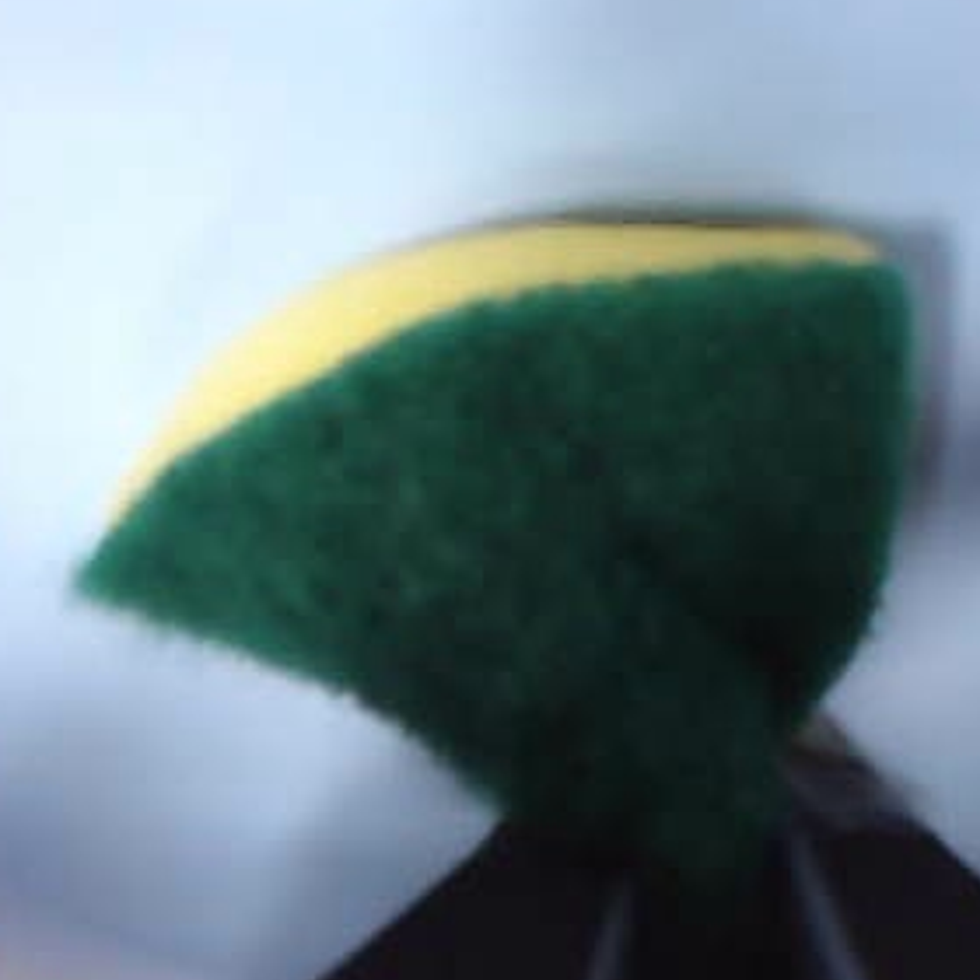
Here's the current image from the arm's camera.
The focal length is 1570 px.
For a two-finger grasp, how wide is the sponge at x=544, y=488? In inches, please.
Close to 2.1 inches.
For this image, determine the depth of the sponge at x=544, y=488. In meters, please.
Looks like 0.110 meters.
